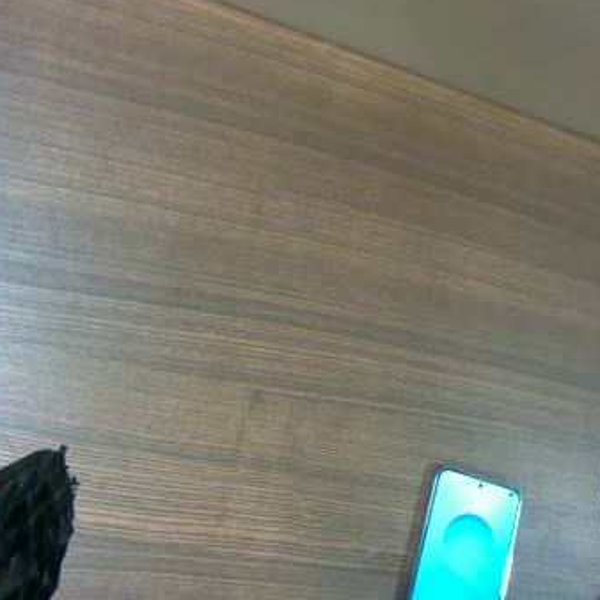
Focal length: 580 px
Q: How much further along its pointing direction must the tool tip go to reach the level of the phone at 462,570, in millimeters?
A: 200 mm
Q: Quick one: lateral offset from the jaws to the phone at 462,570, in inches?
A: Right by 3.1 in
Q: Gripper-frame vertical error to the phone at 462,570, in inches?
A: Down by 11.2 in
